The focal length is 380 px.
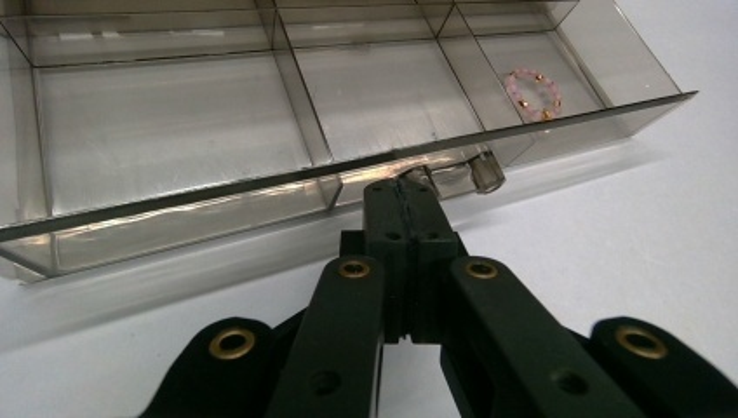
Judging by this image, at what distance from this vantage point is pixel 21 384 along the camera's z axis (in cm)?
8.1

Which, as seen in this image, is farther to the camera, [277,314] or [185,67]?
[185,67]

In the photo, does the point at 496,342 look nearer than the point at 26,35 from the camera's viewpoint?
Yes

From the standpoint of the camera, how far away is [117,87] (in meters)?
0.116

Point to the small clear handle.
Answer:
(474, 169)

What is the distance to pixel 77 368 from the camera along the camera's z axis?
0.276 feet

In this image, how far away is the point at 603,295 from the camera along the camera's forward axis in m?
0.132

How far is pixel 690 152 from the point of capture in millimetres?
182

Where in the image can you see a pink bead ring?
(530, 89)

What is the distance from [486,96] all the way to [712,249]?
11.4 cm

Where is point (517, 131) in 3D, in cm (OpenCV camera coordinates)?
(4.5, -2.4, 11.4)

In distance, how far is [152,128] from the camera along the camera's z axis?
0.114 meters

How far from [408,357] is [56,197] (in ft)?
0.338

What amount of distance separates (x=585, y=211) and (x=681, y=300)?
4.7cm

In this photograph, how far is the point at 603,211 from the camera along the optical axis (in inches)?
5.88

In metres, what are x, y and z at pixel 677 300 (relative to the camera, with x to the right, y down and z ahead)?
(0.115, 0.034, 0.140)

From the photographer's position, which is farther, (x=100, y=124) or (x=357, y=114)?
(x=357, y=114)

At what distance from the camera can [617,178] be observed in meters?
0.160
